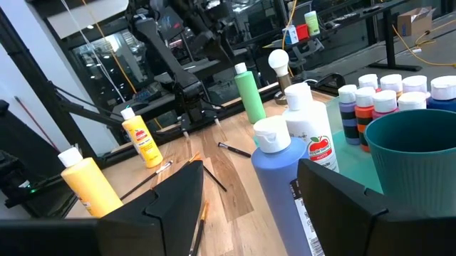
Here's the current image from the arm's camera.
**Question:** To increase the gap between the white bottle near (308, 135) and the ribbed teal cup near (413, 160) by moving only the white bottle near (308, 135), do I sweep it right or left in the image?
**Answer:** left

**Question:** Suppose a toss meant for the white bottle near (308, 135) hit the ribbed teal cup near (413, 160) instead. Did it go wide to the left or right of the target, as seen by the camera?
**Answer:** right

